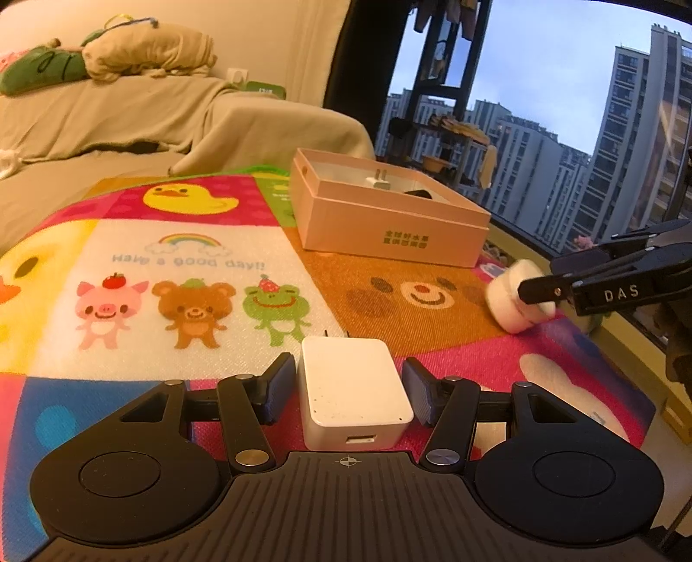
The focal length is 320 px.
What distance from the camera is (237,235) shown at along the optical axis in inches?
11.69

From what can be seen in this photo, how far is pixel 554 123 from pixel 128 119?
8.952 feet

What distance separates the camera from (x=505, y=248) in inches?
87.21

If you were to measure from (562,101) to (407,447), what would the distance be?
2.806 m

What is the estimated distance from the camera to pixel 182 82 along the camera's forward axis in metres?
0.816

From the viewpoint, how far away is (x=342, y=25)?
69.2 centimetres

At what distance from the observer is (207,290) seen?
0.688 feet

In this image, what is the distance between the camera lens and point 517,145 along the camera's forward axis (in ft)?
7.331

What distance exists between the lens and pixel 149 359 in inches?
5.67

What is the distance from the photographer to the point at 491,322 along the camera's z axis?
0.867 ft

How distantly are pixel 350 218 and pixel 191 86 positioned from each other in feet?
3.165

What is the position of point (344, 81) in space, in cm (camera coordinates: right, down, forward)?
(-1.0, -60.0, 81.7)

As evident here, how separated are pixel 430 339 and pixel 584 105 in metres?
2.671

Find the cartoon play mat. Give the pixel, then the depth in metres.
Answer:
[195, 260], 0.238 metres

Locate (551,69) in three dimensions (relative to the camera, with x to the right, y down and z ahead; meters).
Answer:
(1.642, -1.742, 1.783)

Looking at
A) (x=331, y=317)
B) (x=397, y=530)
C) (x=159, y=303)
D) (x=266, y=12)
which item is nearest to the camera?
(x=397, y=530)

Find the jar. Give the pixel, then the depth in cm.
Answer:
(508, 298), 23.6 cm

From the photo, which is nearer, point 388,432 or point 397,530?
point 397,530

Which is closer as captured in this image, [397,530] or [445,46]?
[397,530]

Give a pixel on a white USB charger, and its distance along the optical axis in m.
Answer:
[353, 389], 0.127 m
